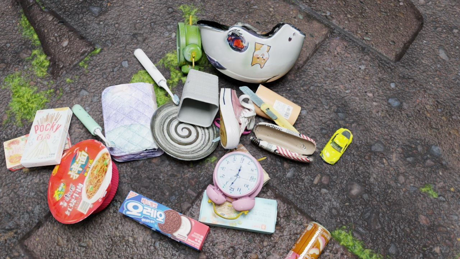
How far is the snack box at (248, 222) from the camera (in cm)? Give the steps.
Endpoints: (200, 206), (276, 217)
Physical size ≈ 18.1 cm
Size in pixels = √((276 − 200)² + (217 − 206)²) = 77 px
Focal length ≈ 330 px
Depth = focal length × physical size ÷ size in pixels = 330 × 18.1 ÷ 77 = 77.6 cm
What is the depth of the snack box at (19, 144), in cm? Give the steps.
Endpoints: (5, 157), (69, 137)
Physical size ≈ 17.1 cm
Size in pixels = √((69 − 5)² + (157 − 137)²) = 67 px
Depth = focal length × physical size ÷ size in pixels = 330 × 17.1 ÷ 67 = 84.2 cm
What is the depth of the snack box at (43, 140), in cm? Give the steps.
Endpoints: (56, 108), (38, 166)
Physical size ≈ 14.9 cm
Size in pixels = √((56 − 38)² + (166 − 108)²) = 61 px
Depth = focal length × physical size ÷ size in pixels = 330 × 14.9 ÷ 61 = 80.6 cm
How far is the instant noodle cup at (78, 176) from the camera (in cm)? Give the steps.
Endpoints: (82, 140), (82, 219)
Physical size ≈ 18.3 cm
Size in pixels = 219 − 140 = 79 px
Depth = focal length × physical size ÷ size in pixels = 330 × 18.3 ÷ 79 = 76.4 cm
